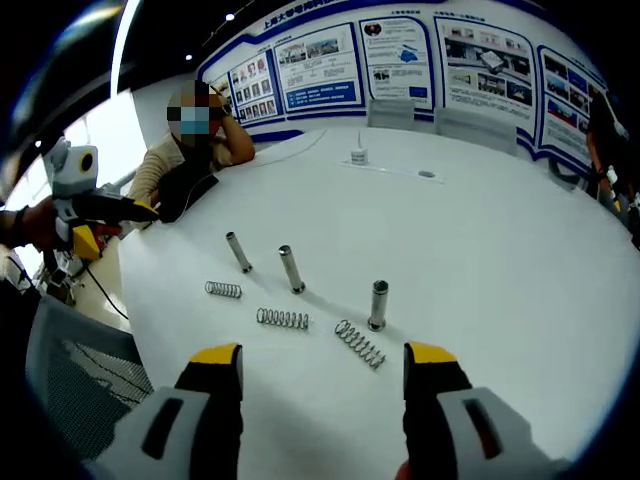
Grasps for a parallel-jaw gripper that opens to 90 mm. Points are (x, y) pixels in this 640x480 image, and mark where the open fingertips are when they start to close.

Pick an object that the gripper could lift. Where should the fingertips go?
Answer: [[329, 321], [394, 369]]

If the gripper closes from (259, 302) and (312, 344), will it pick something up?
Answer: No

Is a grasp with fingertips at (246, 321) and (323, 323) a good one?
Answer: Yes

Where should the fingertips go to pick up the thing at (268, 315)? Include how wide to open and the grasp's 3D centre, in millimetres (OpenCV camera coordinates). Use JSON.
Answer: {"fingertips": [[253, 318], [315, 321]], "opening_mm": 67, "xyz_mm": [-41, 71, 198]}

